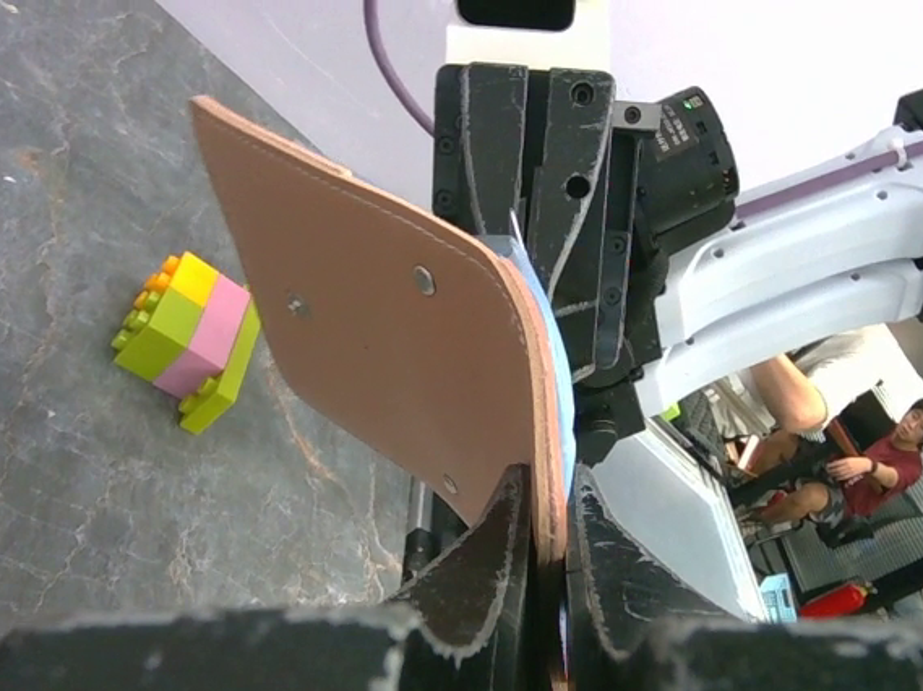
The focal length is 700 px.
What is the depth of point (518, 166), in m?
0.225
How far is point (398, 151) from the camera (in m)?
0.654
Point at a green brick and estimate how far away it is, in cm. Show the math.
Position in the image: (159, 325)
Endpoints: (133, 372), (180, 292)
Size in the image = √((180 - 133)² + (372 - 292)²) = 93 px
Real size ≈ 4.3 cm
Distance from the camera = focal length · real size / size in the image = 700 · 4.3 / 93 = 32.4 cm
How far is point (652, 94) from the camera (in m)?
0.647
